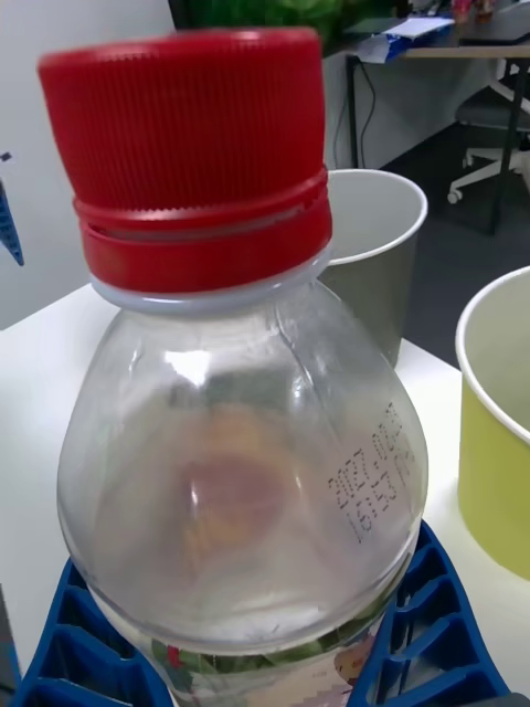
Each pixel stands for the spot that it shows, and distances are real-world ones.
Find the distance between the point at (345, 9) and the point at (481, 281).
1.32 m
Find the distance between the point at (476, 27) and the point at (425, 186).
0.77 m
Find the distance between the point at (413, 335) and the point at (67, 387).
1.29 m
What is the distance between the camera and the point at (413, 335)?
1.64 m
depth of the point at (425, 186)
2.40 m
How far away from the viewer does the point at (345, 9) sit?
1.86 m
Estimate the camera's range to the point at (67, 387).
0.72 m
